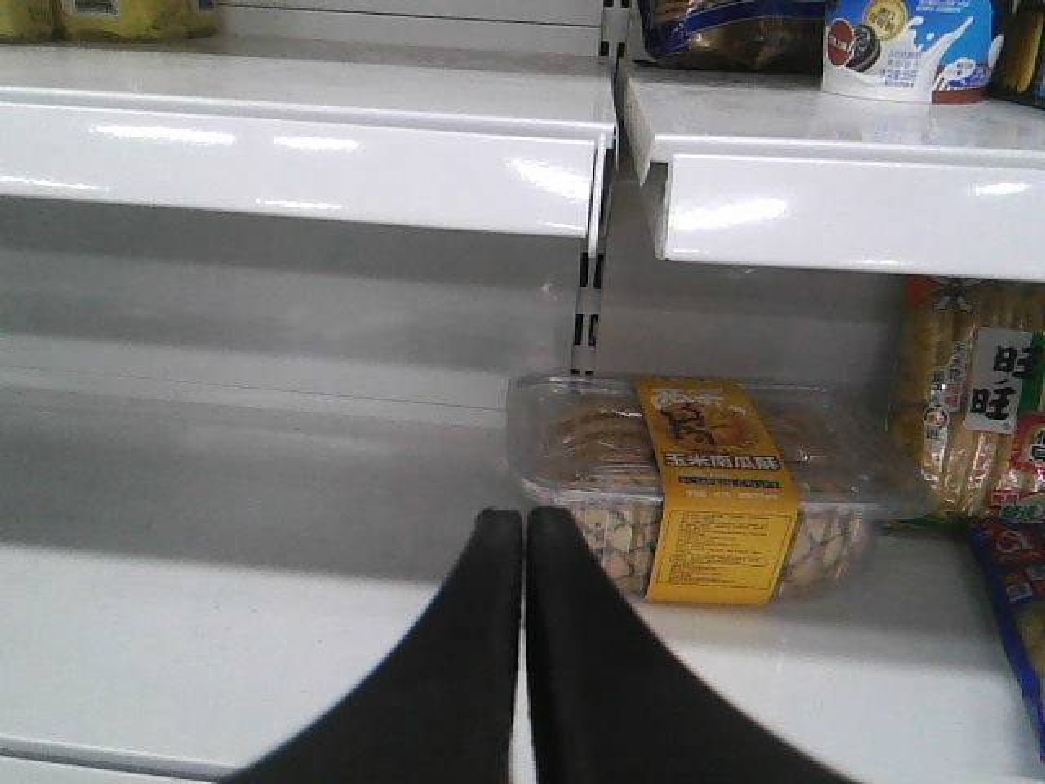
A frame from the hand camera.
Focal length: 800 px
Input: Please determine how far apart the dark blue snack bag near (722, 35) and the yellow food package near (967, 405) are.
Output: 301 mm.
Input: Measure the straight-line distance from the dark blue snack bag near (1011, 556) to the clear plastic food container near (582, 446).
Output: 275 mm.
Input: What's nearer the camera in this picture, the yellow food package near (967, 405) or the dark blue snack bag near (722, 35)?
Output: The dark blue snack bag.
